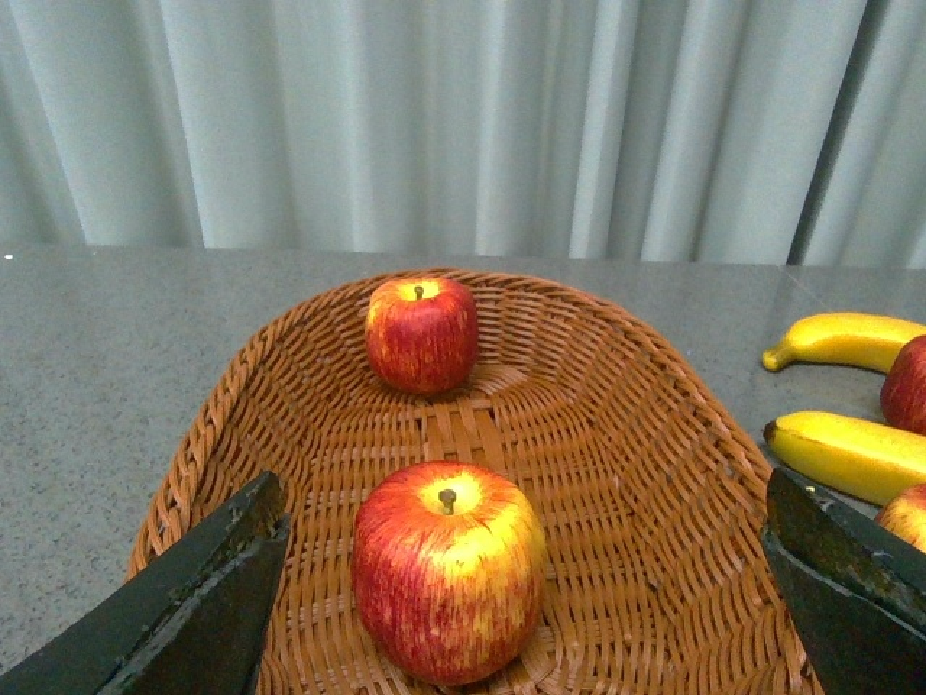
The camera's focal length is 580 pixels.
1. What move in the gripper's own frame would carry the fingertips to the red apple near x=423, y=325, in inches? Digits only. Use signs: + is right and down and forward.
(-1.2, +3.1, +8.4)
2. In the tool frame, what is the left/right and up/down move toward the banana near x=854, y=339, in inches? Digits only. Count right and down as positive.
(+11.3, +5.3)
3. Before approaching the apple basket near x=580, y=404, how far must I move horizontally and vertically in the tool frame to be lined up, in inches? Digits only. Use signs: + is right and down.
(+2.6, +5.4)
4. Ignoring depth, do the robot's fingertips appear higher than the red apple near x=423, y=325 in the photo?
no
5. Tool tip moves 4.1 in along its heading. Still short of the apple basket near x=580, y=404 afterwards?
yes
